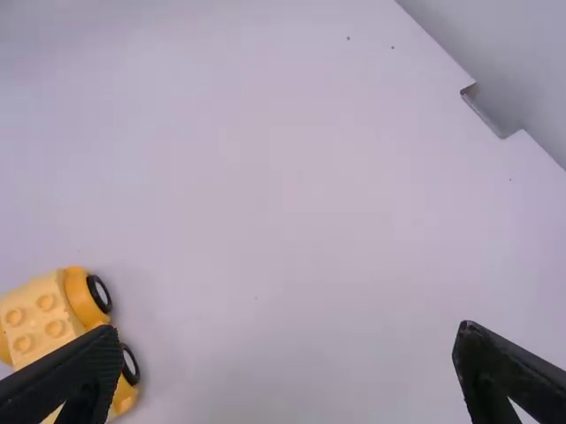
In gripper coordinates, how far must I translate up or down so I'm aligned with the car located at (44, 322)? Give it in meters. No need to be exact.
The gripper's vertical error to the car located at (44, 322), expressed in its own frame, is 0.06 m down.
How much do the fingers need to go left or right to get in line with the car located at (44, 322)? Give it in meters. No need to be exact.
The left-right offset of the car located at (44, 322) with respect to the end effector is 0.14 m to the left.
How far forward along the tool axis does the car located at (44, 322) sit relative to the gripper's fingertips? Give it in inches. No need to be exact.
In the gripper's forward direction, the gap from the tips to the car located at (44, 322) measures 3 in.
